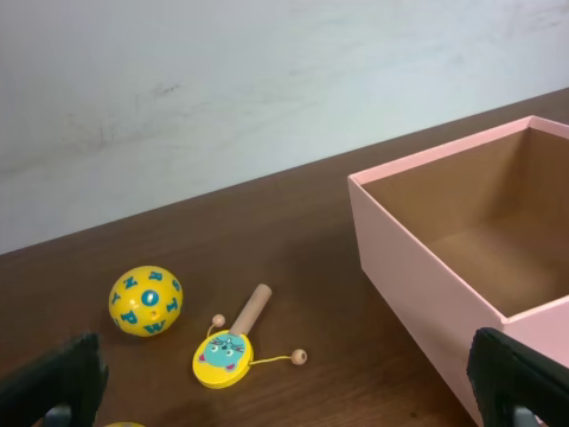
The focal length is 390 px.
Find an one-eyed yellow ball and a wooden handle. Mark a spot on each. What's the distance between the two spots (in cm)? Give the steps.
One-eyed yellow ball: at (145, 303), depth ≈ 32.7 cm
Wooden handle: at (250, 312), depth ≈ 34.3 cm
Gap across the image ≈ 8.9 cm
Depth gap = 34.3 - 32.7 = 1.6 cm
Total distance = sqrt(gap across the image^2 + depth gap^2) = sqrt(8.9^2 + 1.6^2) = 9.0 cm
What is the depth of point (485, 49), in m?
0.613
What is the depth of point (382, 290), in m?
0.338
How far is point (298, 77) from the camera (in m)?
0.573
